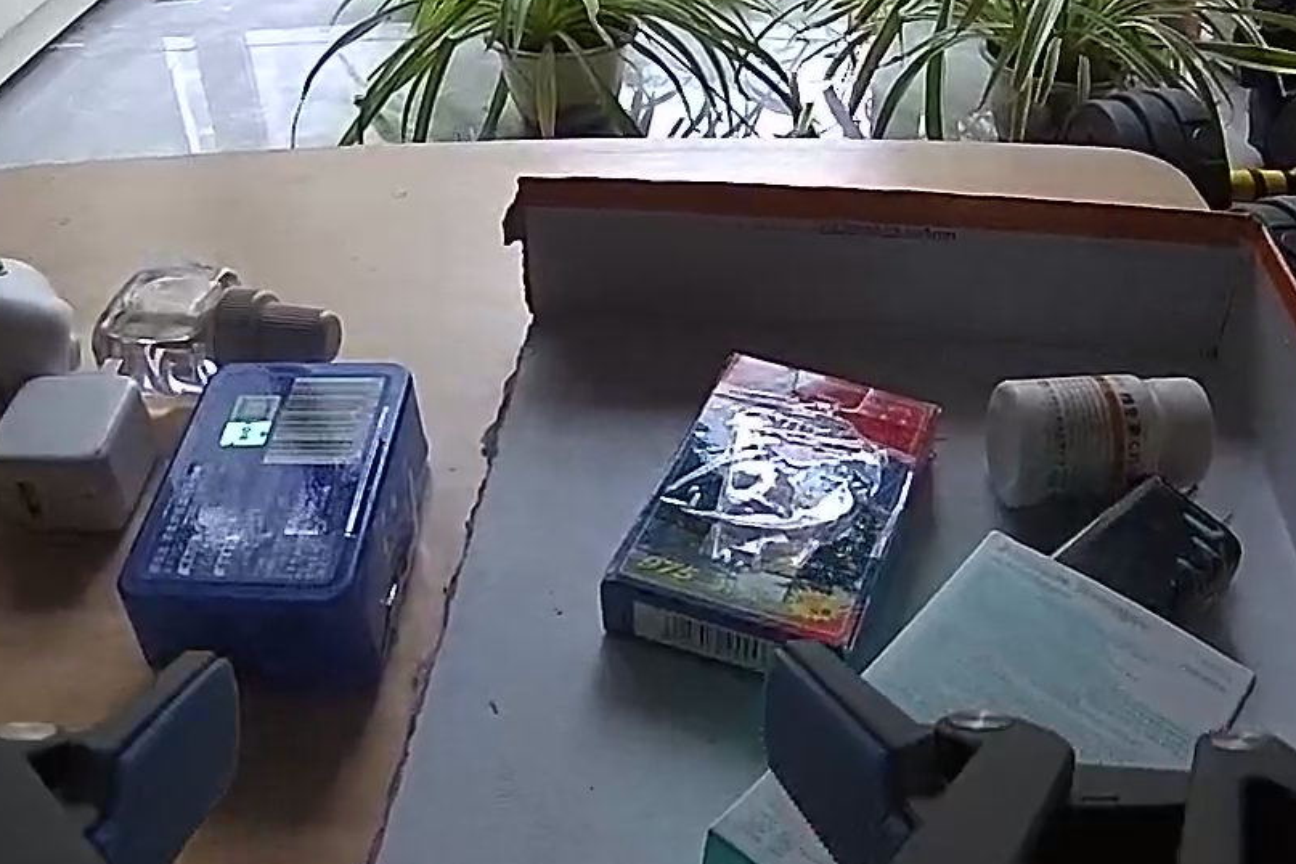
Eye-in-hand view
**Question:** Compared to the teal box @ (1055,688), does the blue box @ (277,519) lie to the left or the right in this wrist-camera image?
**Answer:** Left.

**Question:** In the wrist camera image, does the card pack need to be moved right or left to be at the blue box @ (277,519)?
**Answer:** Left.

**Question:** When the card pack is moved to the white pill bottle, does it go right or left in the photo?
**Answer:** Right.

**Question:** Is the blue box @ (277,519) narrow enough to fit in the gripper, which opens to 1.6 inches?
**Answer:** No.

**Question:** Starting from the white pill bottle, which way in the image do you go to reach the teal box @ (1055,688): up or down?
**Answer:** Down.

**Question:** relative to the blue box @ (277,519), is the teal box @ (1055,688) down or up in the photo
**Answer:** Down.

